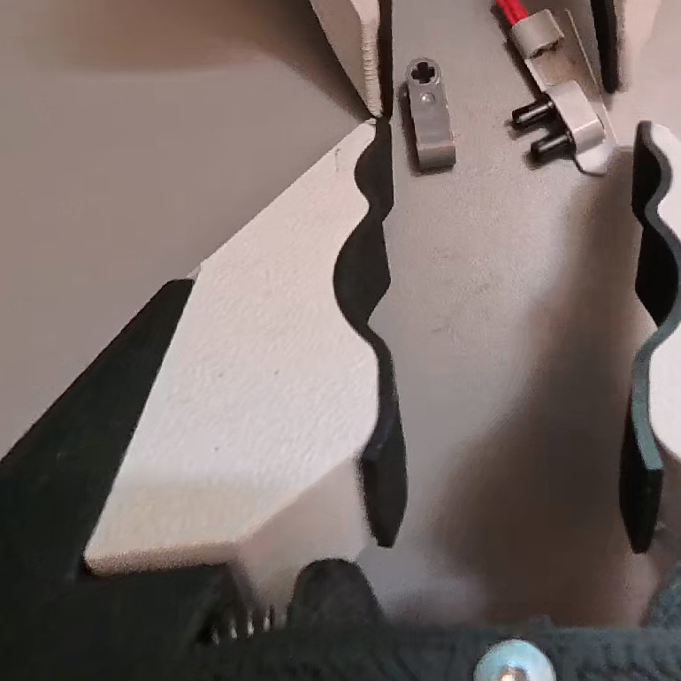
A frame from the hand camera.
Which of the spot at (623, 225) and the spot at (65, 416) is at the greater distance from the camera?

The spot at (623, 225).

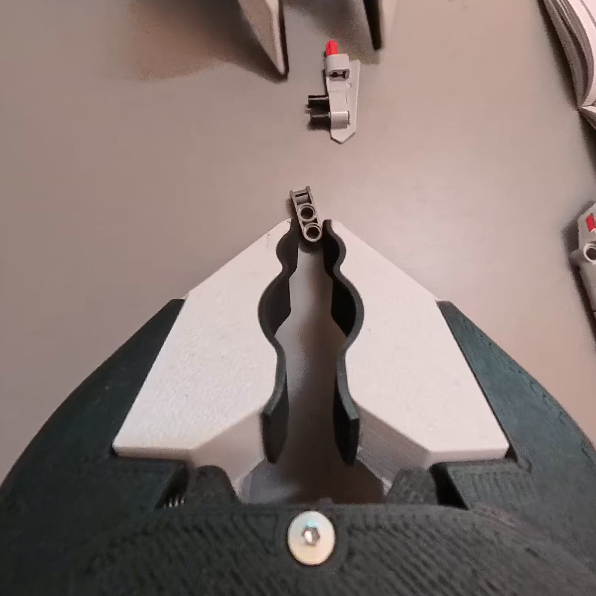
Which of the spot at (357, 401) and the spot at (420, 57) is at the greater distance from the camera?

The spot at (420, 57).

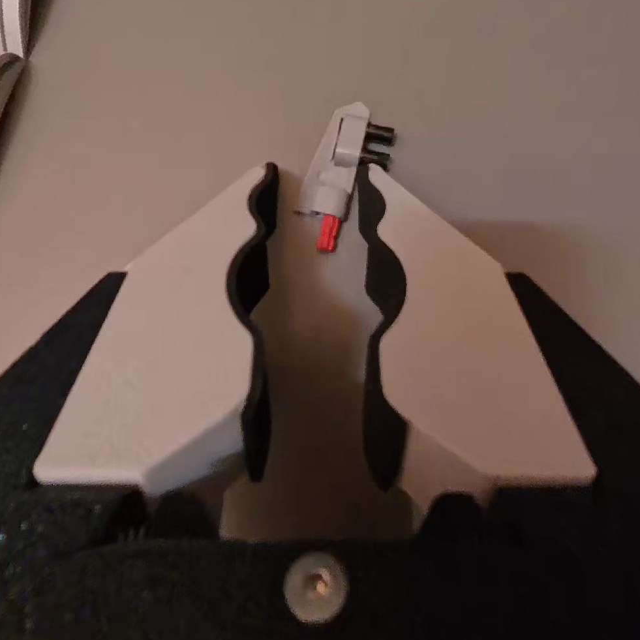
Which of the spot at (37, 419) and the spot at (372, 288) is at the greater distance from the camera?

The spot at (372, 288).

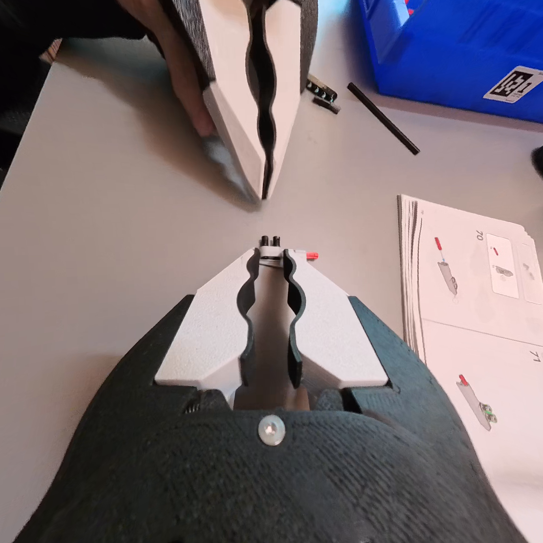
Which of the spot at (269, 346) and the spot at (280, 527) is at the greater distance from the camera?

The spot at (269, 346).

